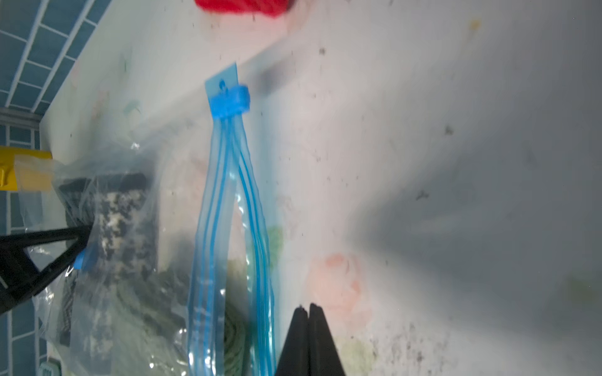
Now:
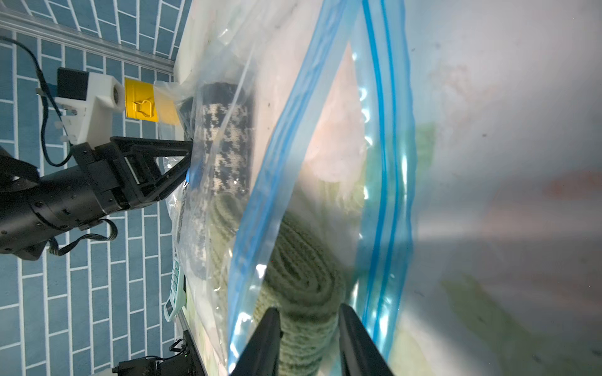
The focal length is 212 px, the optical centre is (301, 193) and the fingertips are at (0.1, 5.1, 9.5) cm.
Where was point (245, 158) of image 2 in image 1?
[150, 236]
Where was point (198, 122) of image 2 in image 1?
[92, 208]
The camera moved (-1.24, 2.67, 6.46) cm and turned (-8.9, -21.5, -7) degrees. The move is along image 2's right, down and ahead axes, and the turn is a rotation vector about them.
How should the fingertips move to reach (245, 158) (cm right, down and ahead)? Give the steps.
In image 1: (150, 236)
Lens distortion: small, but non-square pixels can throw off triangulation
Depth ≈ 20.9 cm
Right of the camera ≈ -5.5 cm
Down from the camera ≈ -3.2 cm
Offset = (right, down, depth) − fingertips = (-5.5, -3.2, 20.9) − (0.1, 5.1, 9.5) = (-5.6, -8.3, 11.4) cm
Would the fingertips close on that exact spot? no
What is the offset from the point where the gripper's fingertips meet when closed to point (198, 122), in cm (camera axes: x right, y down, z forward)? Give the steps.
In image 1: (92, 208)
Lens distortion: small, but non-square pixels can throw off triangulation
Depth ≈ 23.8 cm
Right of the camera ≈ -11.7 cm
Down from the camera ≈ -7.4 cm
Offset = (right, down, depth) − fingertips = (-11.7, -7.4, 23.8) − (0.1, 5.1, 9.5) = (-11.8, -12.5, 14.3) cm
Would the fingertips close on that exact spot? no
